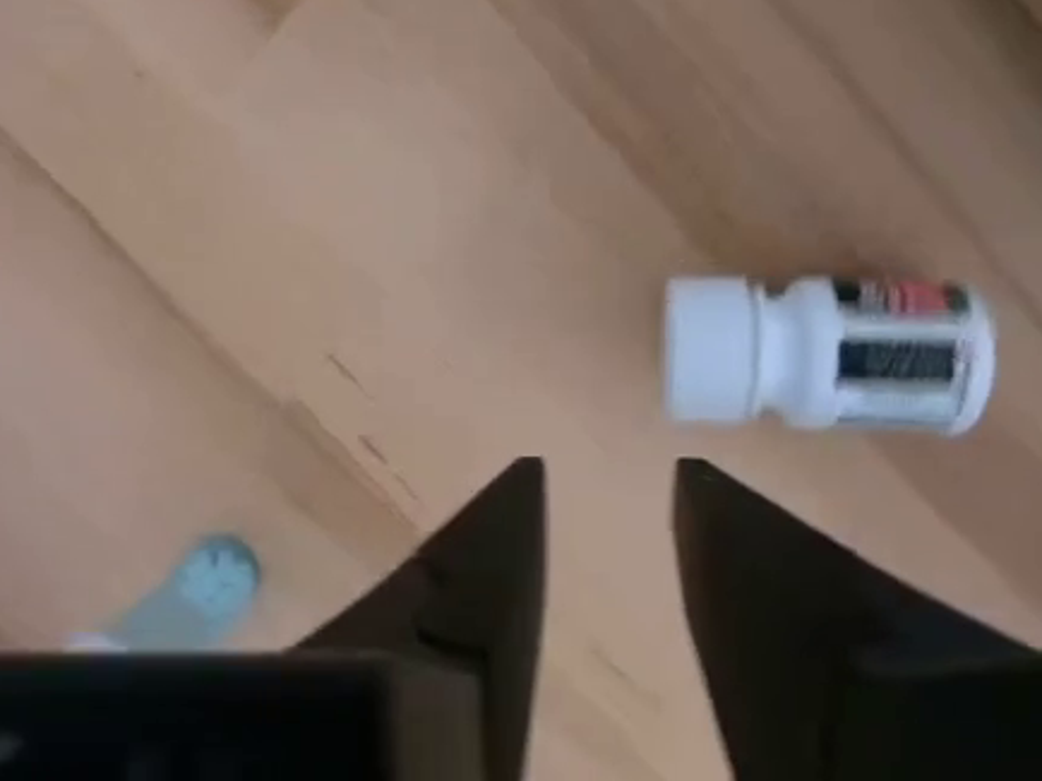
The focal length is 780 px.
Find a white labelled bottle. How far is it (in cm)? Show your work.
Position in the image: (834, 354)
Edge pixels: (664, 345), (995, 360)
Span in pixels = √((995 − 664)² + (360 − 345)²) = 331 px
True span ≈ 6.9 cm
Depth = focal length × true span / span in pixels = 780 × 6.9 / 331 = 16.3 cm
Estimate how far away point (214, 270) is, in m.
0.209
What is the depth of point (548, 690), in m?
0.230
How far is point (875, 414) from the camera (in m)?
0.168
